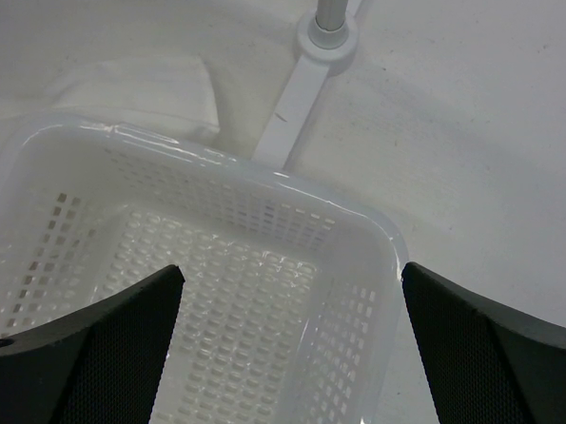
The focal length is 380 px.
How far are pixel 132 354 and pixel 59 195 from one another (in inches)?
8.31

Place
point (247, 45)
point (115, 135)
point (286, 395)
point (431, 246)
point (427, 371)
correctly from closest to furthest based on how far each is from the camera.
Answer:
point (427, 371) → point (115, 135) → point (286, 395) → point (431, 246) → point (247, 45)

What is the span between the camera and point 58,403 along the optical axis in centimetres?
7.4

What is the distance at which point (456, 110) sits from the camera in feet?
1.148

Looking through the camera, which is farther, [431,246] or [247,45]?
[247,45]

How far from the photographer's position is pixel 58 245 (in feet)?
0.940

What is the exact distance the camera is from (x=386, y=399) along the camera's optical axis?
1.040ft

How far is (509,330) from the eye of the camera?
7.5 cm

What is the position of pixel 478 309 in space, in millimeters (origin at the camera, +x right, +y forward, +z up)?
(48, 90, -24)

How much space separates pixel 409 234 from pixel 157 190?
21.9 cm

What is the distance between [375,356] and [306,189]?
0.110m

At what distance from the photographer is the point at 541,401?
0.062 metres

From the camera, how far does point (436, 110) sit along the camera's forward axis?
350mm

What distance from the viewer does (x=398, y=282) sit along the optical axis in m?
0.226

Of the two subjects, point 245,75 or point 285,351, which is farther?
point 245,75

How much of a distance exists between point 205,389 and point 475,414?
0.890ft

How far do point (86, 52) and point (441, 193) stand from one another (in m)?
0.356

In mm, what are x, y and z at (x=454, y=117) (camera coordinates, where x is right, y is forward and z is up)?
(163, 349, 90)

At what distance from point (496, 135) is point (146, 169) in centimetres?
31.1

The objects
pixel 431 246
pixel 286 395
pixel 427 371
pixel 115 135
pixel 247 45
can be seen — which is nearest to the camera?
pixel 427 371

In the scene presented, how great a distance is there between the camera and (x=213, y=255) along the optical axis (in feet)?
1.074

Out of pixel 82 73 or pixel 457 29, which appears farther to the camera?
pixel 457 29

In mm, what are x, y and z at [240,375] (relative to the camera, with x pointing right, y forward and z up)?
(-36, 315, -138)
